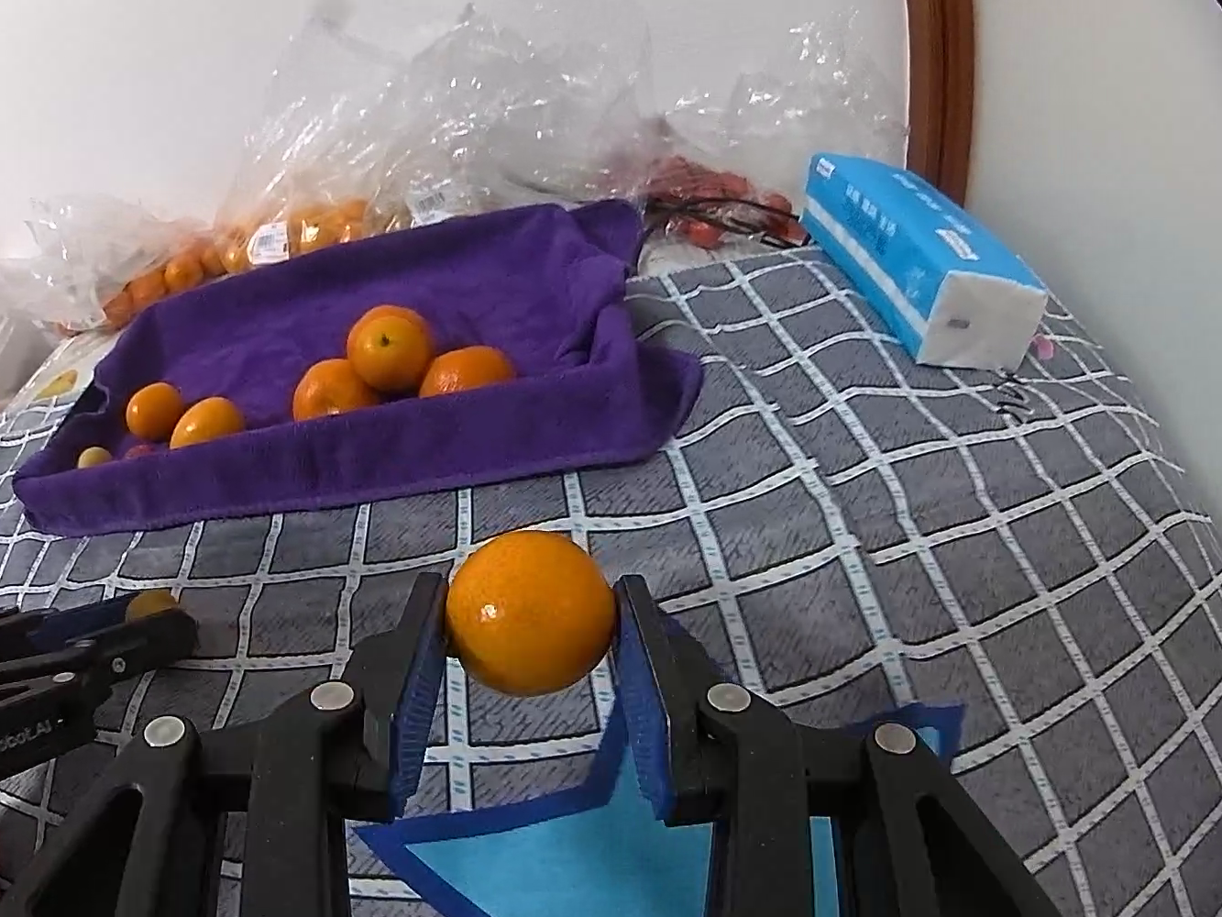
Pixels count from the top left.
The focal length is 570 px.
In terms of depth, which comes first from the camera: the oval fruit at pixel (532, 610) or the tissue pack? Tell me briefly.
The oval fruit is nearer.
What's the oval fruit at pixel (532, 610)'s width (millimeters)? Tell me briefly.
Maybe 32 mm.
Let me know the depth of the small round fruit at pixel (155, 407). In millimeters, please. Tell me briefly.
It's about 267 mm away.
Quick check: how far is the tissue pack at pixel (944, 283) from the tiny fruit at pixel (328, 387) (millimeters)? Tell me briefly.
275 mm
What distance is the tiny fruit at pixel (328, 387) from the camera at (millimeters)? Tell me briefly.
Estimated at 226 mm.
